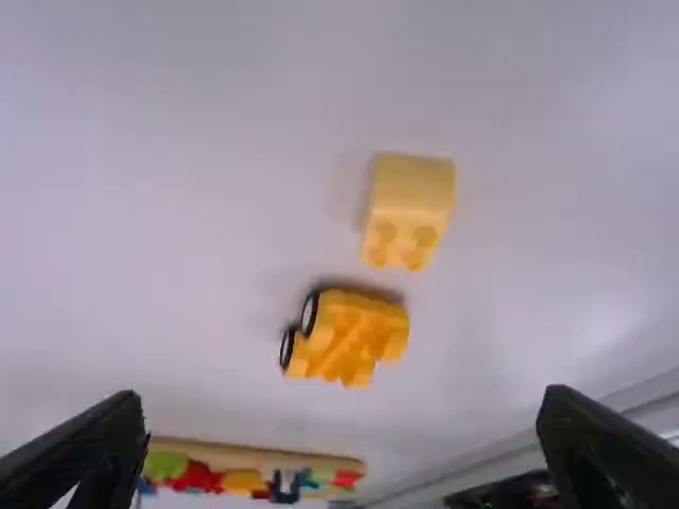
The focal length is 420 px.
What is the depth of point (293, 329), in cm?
27.6
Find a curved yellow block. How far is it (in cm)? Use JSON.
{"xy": [411, 195], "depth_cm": 16.9}
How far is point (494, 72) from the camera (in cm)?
14.3
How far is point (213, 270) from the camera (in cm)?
24.1
